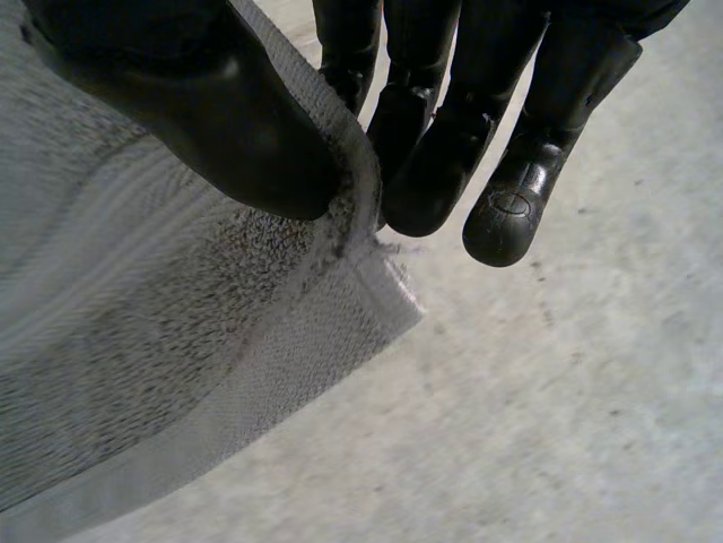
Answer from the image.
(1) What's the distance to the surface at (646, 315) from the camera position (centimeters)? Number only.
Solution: 67.7
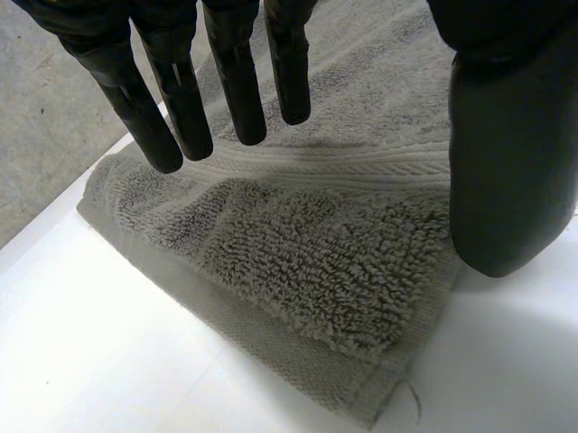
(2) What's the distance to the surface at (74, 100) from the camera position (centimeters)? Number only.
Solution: 53.9
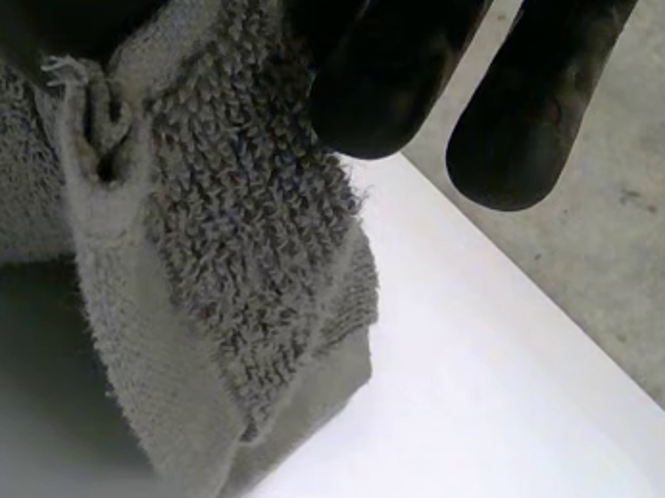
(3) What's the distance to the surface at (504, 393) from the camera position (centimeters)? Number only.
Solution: 42.9
